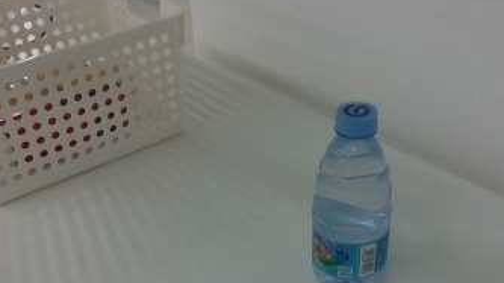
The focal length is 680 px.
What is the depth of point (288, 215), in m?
0.686
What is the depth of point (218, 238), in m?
0.659
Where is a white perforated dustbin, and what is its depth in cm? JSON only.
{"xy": [46, 85], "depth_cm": 66.1}
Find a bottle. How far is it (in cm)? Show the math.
Location: (354, 208)
Edges: (314, 197), (391, 200)
Size in the image = √((391 − 314)² + (200 − 197)²) = 77 px
Actual size ≈ 6.1 cm
Distance = focal length × actual size ÷ size in the image = 680 × 6.1 ÷ 77 = 53.9 cm
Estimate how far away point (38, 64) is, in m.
0.643
